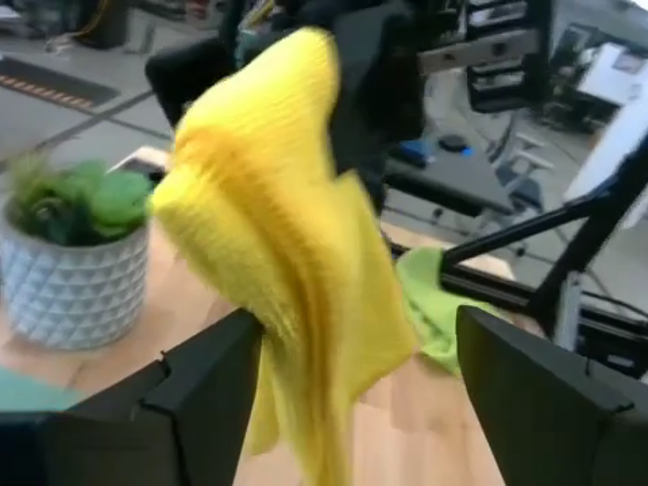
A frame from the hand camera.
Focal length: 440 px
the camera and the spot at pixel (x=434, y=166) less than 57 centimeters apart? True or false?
False

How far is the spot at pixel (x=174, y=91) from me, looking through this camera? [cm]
About 21.9 centimeters

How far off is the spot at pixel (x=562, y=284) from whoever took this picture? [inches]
About 27.3 inches

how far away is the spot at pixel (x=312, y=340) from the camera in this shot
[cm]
About 11.5 centimeters

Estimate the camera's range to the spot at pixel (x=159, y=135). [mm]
About 2935 millimeters

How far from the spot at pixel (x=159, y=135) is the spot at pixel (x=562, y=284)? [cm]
About 280.3 centimeters

